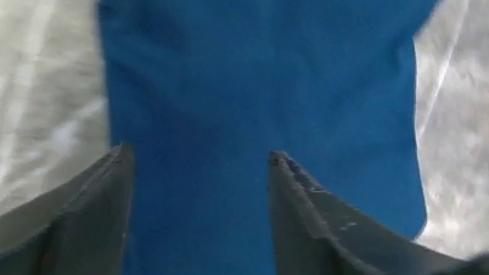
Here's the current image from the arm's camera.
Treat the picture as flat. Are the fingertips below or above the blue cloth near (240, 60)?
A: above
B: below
B
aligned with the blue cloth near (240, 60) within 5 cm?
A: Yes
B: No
B
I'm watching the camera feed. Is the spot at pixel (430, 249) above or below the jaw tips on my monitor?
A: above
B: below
B
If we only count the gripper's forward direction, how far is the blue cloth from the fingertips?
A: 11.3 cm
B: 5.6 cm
A
